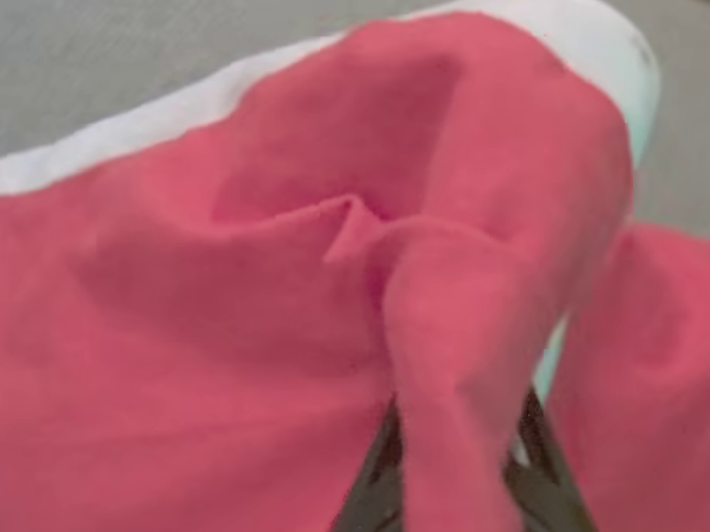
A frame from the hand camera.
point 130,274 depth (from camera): 140 mm.
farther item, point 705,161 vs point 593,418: Point 705,161.
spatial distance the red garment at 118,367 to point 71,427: 14 mm.
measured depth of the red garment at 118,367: 144 mm.
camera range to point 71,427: 142 mm.
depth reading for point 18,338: 154 mm.
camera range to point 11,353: 153 mm.
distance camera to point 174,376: 141 mm.
